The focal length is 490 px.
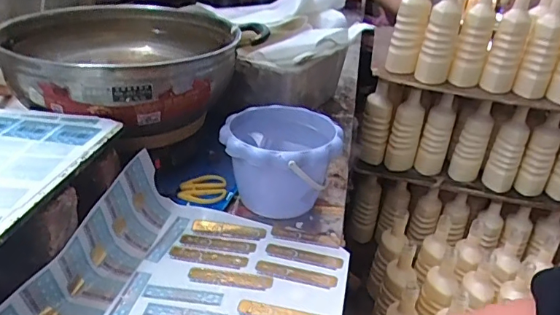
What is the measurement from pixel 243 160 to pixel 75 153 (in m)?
0.190

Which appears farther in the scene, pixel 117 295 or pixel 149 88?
pixel 149 88

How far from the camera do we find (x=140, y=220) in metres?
0.591

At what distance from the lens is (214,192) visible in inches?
26.15

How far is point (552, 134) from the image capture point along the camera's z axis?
124.0 centimetres

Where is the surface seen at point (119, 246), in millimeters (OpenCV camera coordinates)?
(-183, 101, 556)

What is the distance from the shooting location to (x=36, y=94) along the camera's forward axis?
57.2 centimetres

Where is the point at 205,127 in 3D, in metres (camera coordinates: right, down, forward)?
(-0.116, -0.047, 0.764)

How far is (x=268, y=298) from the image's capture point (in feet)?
1.702

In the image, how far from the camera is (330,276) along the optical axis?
555 mm

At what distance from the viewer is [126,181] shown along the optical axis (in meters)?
0.560

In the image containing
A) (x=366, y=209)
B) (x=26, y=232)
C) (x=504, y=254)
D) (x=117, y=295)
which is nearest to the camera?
(x=26, y=232)

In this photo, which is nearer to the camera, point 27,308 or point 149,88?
point 27,308

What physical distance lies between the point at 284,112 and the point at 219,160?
0.456 feet

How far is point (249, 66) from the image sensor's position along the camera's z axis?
0.791m

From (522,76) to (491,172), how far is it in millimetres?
260

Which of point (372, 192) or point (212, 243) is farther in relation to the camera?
point (372, 192)

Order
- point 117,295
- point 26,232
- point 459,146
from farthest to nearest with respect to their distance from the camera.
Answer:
point 459,146 → point 117,295 → point 26,232

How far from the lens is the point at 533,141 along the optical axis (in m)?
1.255

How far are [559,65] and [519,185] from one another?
0.326 m

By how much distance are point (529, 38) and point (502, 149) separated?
0.946 ft

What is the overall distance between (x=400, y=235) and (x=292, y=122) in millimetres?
641

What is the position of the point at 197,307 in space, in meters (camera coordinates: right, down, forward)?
(-0.085, 0.154, 0.502)
